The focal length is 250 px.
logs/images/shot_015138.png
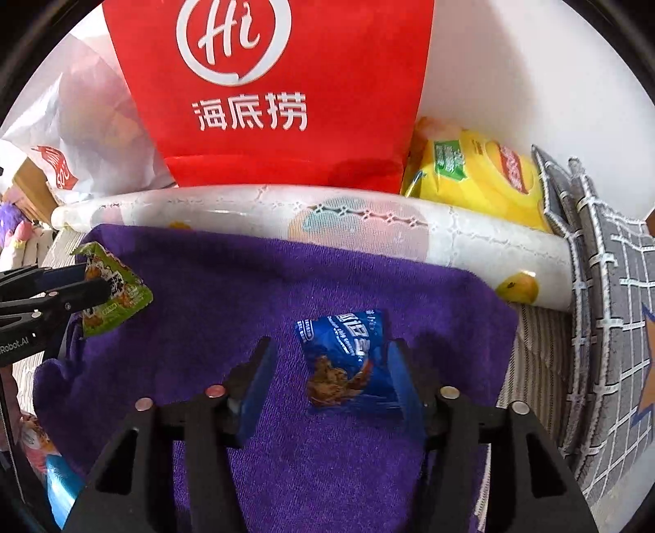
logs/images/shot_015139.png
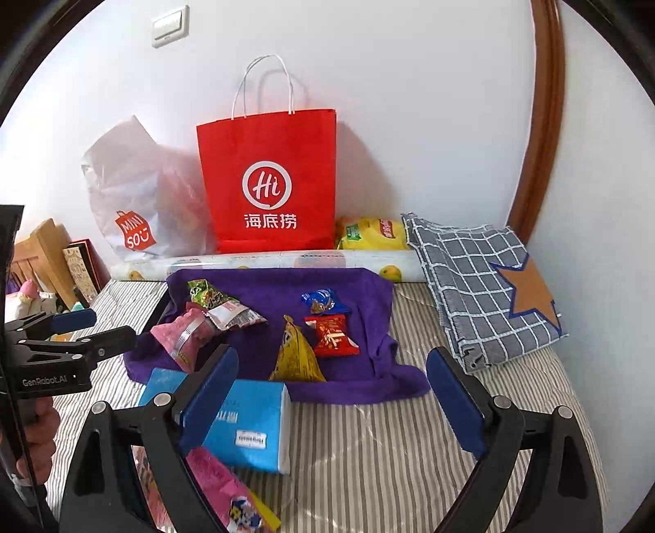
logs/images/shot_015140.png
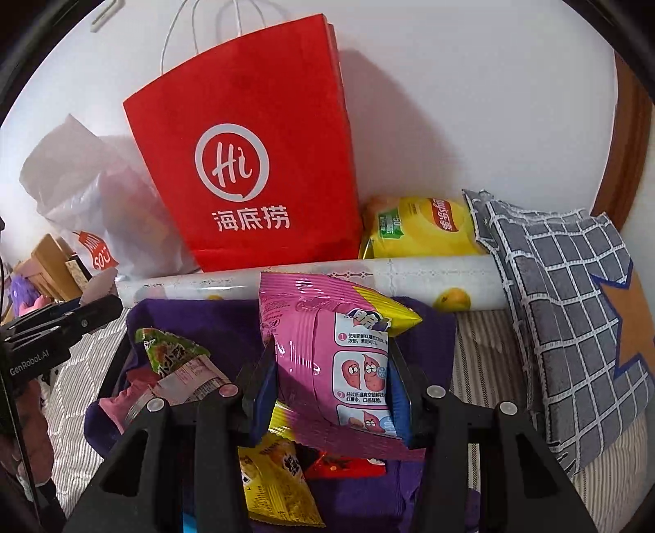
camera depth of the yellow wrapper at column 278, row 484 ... 11 cm.
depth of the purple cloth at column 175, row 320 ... 26 cm.
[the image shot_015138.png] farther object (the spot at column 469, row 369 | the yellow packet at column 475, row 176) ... The yellow packet at column 475, row 176.
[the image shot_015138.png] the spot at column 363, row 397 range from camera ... 12 cm.
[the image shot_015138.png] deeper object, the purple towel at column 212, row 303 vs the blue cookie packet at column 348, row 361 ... The purple towel.
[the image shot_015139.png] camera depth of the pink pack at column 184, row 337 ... 26 cm.
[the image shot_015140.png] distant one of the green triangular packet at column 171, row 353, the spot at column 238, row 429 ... The green triangular packet at column 171, row 353.
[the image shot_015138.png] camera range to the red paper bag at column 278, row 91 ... 12 cm.
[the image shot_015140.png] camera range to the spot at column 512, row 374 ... 18 cm.
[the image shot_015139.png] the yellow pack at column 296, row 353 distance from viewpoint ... 26 cm.
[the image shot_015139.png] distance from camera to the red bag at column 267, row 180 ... 37 cm.
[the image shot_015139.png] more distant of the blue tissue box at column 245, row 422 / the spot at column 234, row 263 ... The spot at column 234, row 263.
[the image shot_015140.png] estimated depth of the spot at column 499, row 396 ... 17 cm.
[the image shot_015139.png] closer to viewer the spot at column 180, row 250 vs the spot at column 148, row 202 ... The spot at column 148, row 202.
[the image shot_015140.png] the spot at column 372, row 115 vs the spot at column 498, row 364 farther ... The spot at column 372, row 115.
